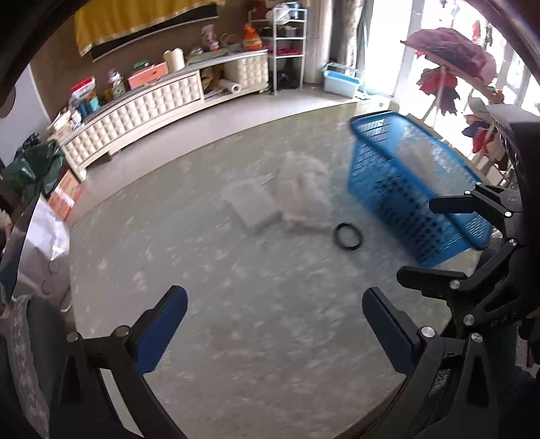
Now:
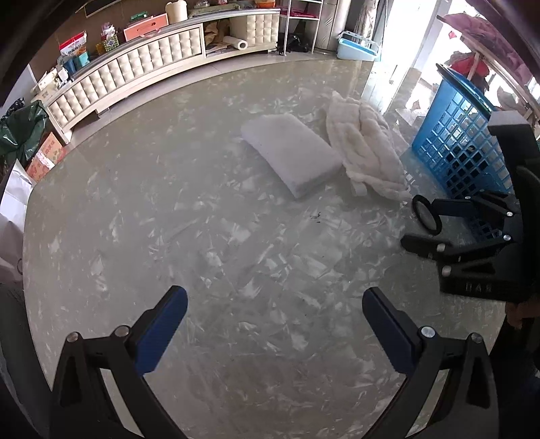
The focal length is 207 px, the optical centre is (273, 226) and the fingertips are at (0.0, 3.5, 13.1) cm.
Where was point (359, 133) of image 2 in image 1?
[296, 187]
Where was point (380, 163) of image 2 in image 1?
[307, 206]
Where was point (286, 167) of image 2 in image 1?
[245, 215]
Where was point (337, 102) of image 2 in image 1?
[288, 161]
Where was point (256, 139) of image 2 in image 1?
[229, 199]
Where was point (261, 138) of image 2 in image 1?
[232, 199]
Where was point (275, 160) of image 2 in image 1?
[240, 211]
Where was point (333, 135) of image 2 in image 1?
[279, 190]
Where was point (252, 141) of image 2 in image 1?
[227, 201]
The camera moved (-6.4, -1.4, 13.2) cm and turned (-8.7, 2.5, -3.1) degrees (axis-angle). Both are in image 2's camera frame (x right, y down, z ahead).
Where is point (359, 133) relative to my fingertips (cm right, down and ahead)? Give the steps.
Match in image 1: (296, 187)
Lens distortion: too large to triangulate
Depth by eye: about 19.3 cm
Right of the camera: about 9.3 cm
Down from the camera: about -10.0 cm
From the fingertips = (right, down, depth) - fingertips = (9.3, -10.0, 19.3) - (0.0, 3.5, 13.1) = (9.3, -13.5, 6.2) cm
Is that point where the fingertips would close? no
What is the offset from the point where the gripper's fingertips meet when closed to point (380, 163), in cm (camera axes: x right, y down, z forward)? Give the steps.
Match in image 1: (307, 206)
Lens distortion: too large to triangulate
Depth by eye: about 17.8 cm
Right of the camera: about 10.7 cm
Down from the camera: about -6.2 cm
From the fingertips = (right, down, depth) - fingertips = (10.7, -6.2, 17.8) - (0.0, 3.5, 13.1) = (10.7, -9.7, 4.7) cm
Is that point where the fingertips would close? no
